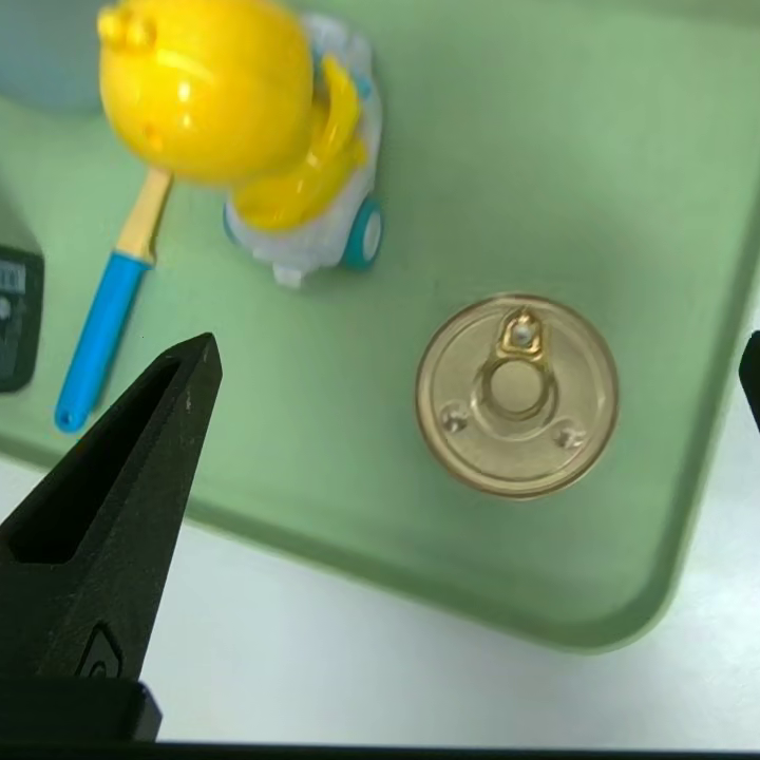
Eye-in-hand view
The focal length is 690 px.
| the gold-lidded tin_width (m) | 0.066 |
